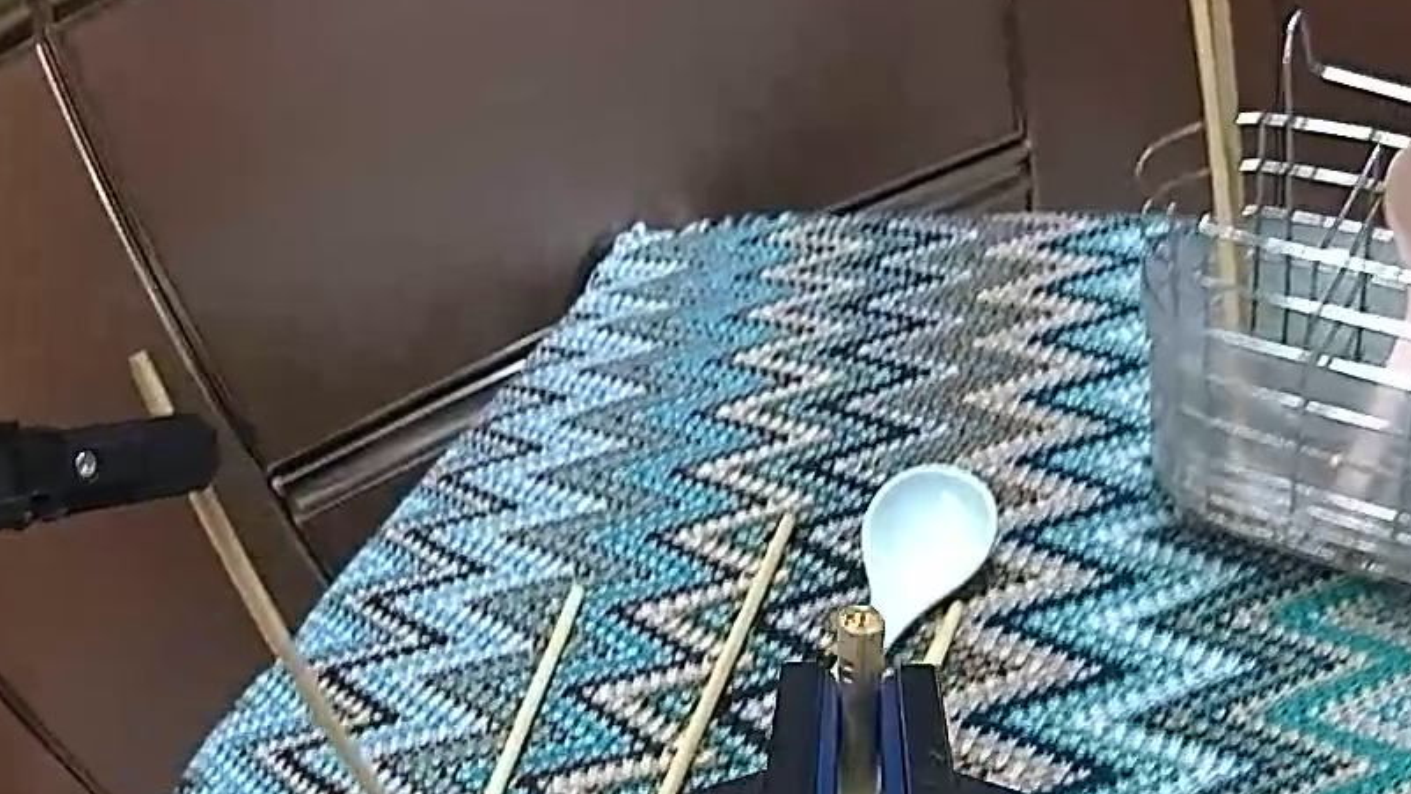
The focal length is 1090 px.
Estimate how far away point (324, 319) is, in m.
0.574
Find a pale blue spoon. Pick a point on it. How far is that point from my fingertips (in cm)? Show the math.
Where the fingertips would meet: at (864, 719), depth ≈ 12.9 cm
Pale blue spoon: at (924, 550), depth ≈ 39.0 cm
Ahead = object depth - fingertip depth = 39.0 - 12.9 = 26.1 cm
Right of the fingertips ≈ 2.4 cm
Down from the fingertips ≈ 1.1 cm
Distance = sqrt(ahead^2 + right^2 + down^2) = sqrt(26.1^2 + 2.4^2 + 1.1^2) = 26.2 cm
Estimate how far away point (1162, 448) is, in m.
0.390
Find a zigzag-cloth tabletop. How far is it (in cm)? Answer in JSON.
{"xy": [1272, 770], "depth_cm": 30.5}
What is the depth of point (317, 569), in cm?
63.9
